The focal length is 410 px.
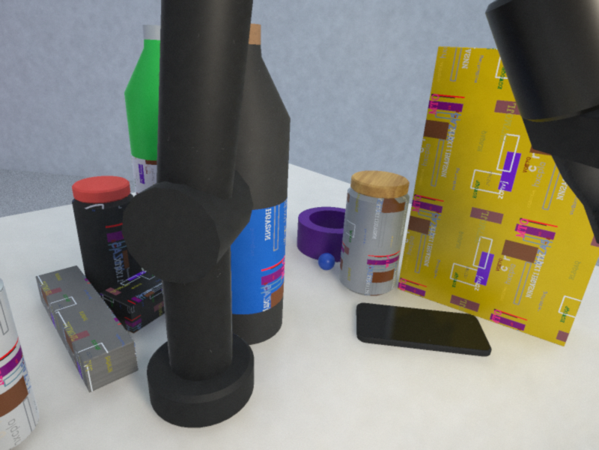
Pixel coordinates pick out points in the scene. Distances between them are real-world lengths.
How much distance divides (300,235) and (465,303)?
0.837ft

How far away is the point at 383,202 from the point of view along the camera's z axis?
48.0 cm

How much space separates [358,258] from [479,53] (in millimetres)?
263

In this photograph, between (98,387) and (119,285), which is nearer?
(98,387)

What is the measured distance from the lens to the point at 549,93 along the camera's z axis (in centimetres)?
21.5

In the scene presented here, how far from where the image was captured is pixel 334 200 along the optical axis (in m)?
0.874

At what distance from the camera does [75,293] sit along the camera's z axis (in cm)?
44.6

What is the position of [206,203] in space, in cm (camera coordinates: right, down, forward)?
(-6.1, -1.4, 26.8)

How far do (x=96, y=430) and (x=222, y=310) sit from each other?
143mm

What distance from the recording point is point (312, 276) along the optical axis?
576 millimetres

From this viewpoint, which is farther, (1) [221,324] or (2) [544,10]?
(1) [221,324]

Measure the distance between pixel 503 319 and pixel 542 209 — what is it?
5.59 inches

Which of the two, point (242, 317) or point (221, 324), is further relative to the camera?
point (242, 317)

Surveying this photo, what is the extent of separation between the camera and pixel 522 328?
0.479m

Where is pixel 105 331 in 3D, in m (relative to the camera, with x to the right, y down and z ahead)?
(-0.186, 0.102, 0.391)

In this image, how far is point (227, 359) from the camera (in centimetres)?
35.2

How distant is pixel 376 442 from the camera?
1.099ft
